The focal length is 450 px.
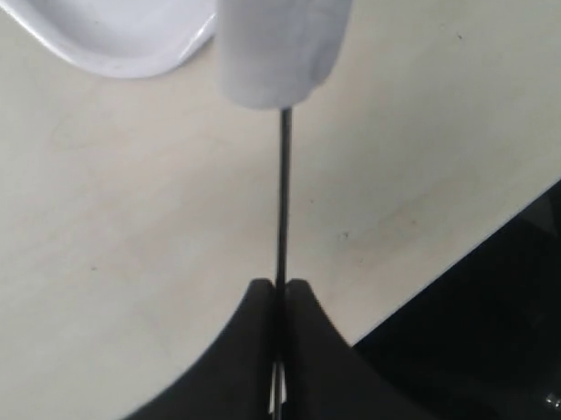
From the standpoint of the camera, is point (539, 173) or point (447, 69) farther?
point (539, 173)

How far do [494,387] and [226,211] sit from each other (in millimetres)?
180

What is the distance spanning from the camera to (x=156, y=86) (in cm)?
15.5

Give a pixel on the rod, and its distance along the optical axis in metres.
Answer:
[284,204], 0.180 metres

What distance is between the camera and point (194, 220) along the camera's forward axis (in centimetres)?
16.7

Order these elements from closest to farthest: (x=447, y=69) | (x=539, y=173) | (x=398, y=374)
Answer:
1. (x=447, y=69)
2. (x=539, y=173)
3. (x=398, y=374)

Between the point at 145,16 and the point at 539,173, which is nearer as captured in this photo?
the point at 145,16

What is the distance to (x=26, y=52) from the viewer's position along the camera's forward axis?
139 millimetres

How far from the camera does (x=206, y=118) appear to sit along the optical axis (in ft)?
0.54

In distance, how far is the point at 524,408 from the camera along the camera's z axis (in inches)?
9.24

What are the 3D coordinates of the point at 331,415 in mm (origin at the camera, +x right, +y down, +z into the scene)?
(7, 28, 63)

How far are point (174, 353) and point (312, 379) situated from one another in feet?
0.37

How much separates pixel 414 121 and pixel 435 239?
5.6 centimetres

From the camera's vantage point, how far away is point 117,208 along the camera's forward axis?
156mm

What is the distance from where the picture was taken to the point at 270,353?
0.09m

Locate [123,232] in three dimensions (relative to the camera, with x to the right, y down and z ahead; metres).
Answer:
(-0.055, 0.008, 0.158)

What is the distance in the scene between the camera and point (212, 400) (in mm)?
66

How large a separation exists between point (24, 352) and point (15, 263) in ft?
0.10
